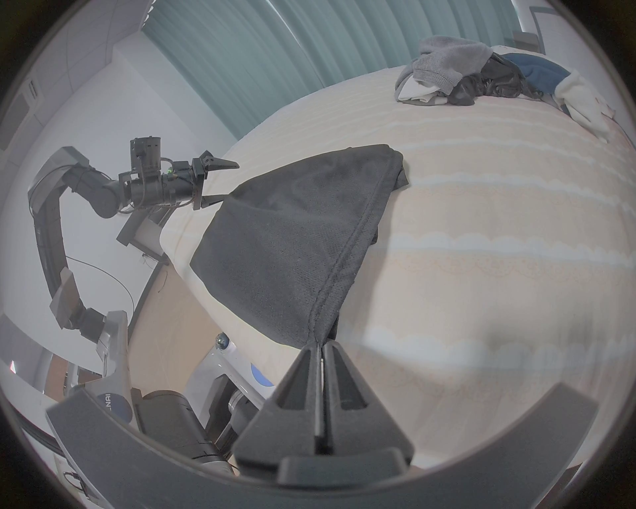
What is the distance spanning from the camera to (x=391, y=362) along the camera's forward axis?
0.090 m

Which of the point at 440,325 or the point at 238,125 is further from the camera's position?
the point at 238,125

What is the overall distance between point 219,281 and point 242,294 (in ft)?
0.163

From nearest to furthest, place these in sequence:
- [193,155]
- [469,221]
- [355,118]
[469,221]
[355,118]
[193,155]

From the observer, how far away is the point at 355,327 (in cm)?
11.1

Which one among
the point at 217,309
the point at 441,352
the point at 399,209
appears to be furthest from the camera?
the point at 217,309

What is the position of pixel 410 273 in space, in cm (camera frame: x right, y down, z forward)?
(6.6, 1.4, 11.2)

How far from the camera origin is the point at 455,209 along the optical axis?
11.7 centimetres

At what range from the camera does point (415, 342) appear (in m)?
0.089

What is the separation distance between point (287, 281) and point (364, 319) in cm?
6.4

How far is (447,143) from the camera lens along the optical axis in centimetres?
15.7

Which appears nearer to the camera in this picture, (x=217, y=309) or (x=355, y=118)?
(x=217, y=309)

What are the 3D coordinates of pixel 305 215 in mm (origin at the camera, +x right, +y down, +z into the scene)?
(-11, -38, 164)

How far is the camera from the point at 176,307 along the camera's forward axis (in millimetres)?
1525

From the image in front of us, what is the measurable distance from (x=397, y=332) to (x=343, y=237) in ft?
0.254

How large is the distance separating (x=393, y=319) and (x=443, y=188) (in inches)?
5.02

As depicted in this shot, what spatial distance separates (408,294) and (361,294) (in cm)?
3.3

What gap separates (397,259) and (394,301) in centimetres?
3.2

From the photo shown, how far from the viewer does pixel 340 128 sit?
1.015 feet

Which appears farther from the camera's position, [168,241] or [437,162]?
[168,241]

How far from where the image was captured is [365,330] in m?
0.107

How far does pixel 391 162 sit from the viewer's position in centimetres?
15.2

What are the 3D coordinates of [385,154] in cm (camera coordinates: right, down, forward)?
(7.0, -10.4, 15.6)
